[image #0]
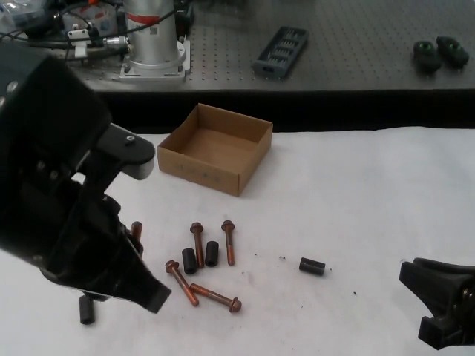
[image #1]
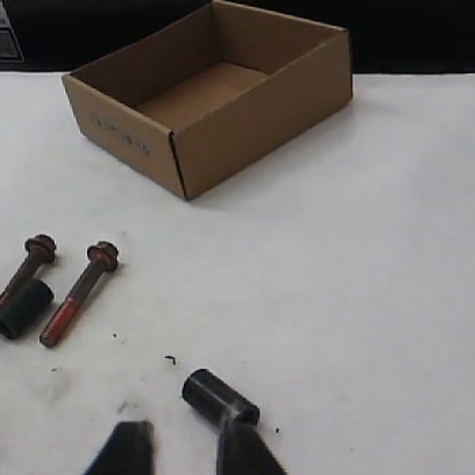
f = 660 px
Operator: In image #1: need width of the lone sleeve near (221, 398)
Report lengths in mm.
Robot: 18 millimetres.
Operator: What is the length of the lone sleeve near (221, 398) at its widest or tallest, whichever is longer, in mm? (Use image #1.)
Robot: 37 millimetres.
